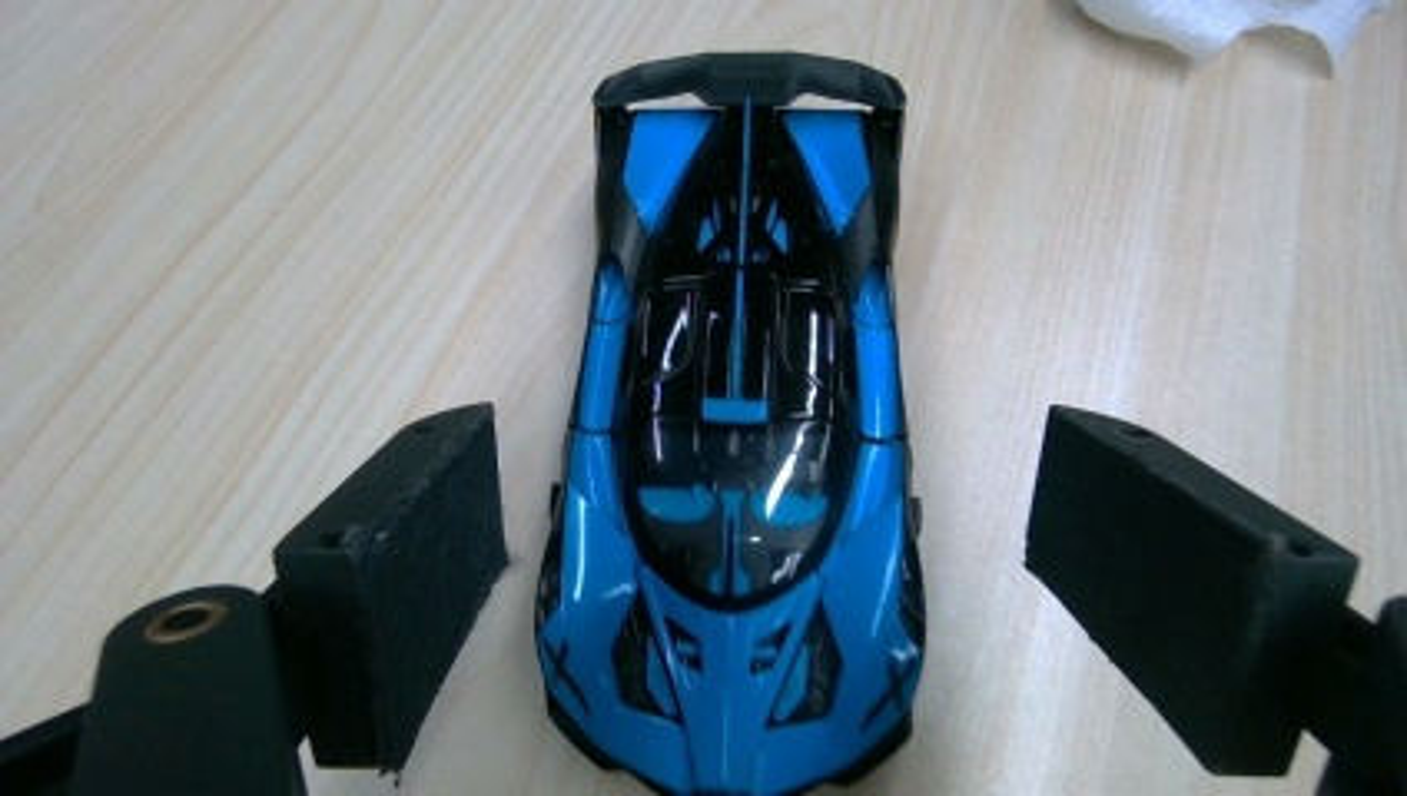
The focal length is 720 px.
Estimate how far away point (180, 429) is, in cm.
16.8
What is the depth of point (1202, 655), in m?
0.067
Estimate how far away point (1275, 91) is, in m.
0.192
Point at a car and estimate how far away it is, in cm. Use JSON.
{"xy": [731, 611], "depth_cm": 12.2}
